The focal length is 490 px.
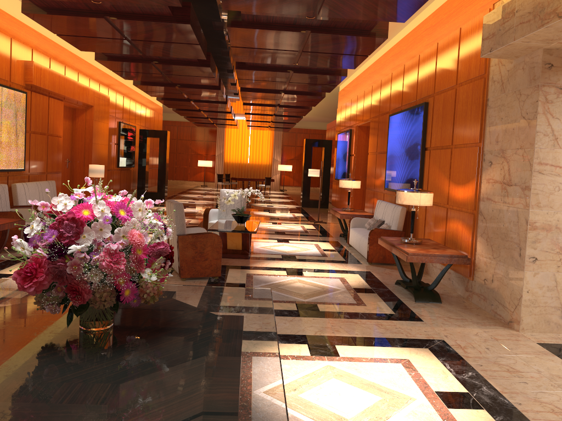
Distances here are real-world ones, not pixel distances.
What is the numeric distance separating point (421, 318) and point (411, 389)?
1.73 m

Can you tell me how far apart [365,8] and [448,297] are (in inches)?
139

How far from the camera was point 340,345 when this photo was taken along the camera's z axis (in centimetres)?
412

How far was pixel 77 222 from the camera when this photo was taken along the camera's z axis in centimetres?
190

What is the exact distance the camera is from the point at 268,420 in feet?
4.72

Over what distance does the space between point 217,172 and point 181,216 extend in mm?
23003

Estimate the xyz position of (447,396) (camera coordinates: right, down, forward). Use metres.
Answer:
(1.12, 1.39, 3.29)

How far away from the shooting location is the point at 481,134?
5.70 m

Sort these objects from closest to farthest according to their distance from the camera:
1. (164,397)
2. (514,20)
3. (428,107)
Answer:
1. (164,397)
2. (514,20)
3. (428,107)

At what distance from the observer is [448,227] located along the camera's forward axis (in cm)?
645

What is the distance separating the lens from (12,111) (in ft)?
27.8

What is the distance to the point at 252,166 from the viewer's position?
2894 centimetres

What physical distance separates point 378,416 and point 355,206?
397 inches

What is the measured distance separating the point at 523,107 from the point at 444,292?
2.52 m

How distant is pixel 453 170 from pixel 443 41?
1970 millimetres

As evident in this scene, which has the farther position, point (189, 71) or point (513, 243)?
point (189, 71)

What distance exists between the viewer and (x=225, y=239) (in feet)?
25.0

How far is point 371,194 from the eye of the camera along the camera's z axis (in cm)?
1076

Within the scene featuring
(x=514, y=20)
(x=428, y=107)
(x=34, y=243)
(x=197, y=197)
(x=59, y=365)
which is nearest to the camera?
(x=59, y=365)

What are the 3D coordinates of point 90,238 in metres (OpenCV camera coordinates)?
(-0.74, 0.18, 1.88)

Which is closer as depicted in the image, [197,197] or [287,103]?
[287,103]

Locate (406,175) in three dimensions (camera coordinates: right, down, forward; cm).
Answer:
(211, -27, 816)

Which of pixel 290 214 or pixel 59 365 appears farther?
pixel 290 214
